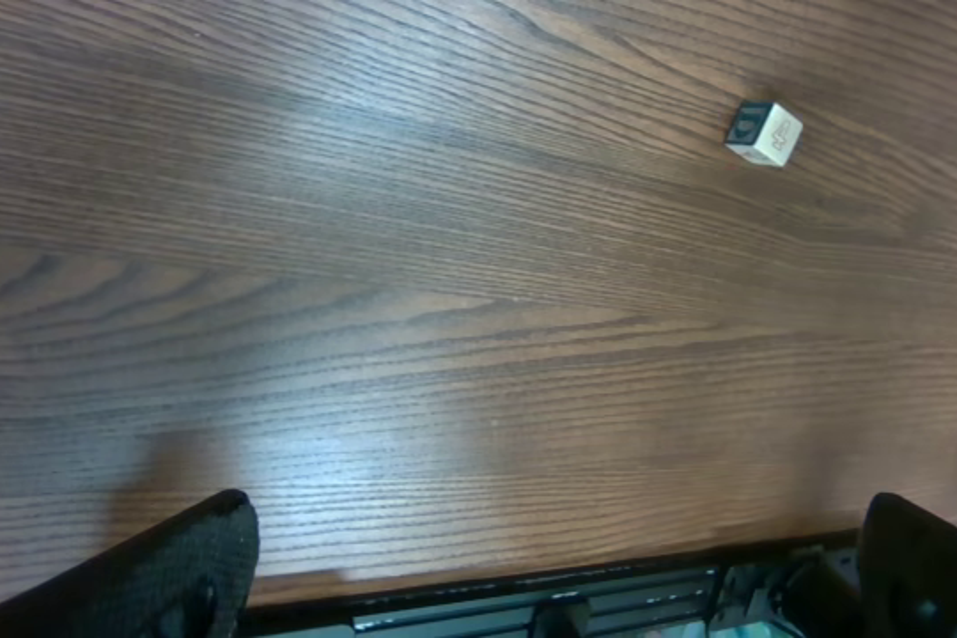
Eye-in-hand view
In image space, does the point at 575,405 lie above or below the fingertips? above
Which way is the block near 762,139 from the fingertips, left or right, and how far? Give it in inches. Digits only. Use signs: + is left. -5.2
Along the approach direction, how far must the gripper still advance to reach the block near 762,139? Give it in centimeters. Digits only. 29.9
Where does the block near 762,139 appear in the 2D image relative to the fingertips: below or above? above
